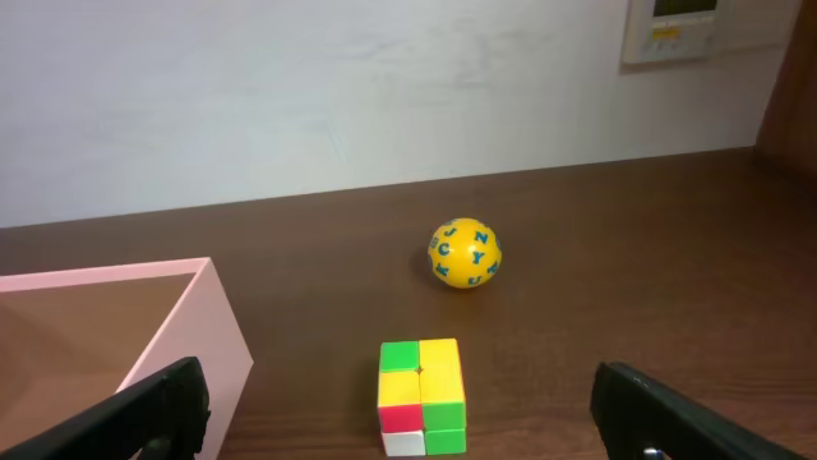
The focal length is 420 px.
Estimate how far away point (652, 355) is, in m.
0.304
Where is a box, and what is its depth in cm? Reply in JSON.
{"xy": [104, 323], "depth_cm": 30.9}
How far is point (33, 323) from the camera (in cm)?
30.7
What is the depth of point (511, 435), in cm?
26.0
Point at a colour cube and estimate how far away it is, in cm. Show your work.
Location: (421, 394)
Endpoints: (377, 400), (464, 395)
Size in the image = √((464 − 377)² + (400 − 395)²) = 87 px
True size ≈ 4.9 cm
Distance from the camera = focal length × true size ÷ size in the image = 420 × 4.9 ÷ 87 = 23.7 cm
